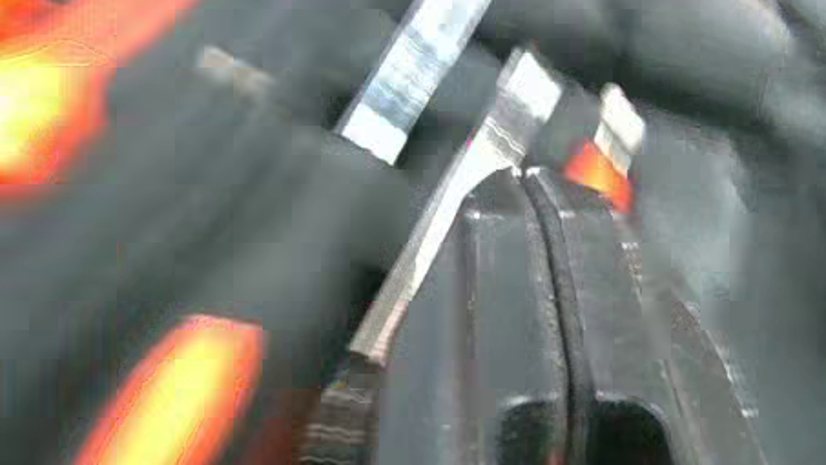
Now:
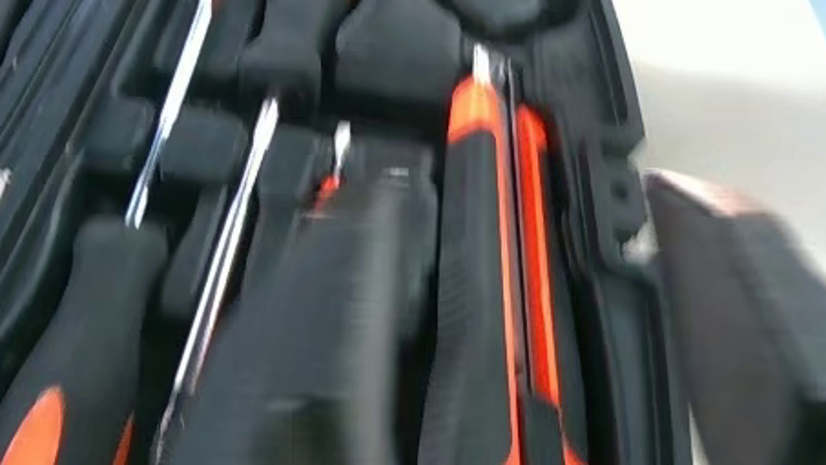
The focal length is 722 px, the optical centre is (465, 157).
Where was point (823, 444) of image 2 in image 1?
on the gripper
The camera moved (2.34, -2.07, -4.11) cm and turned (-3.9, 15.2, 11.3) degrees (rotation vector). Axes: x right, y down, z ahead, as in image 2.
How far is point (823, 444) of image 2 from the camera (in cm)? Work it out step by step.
Same point in image 1: it moves with the camera, so can't triangulate
Estimated depth: about 6.8 cm
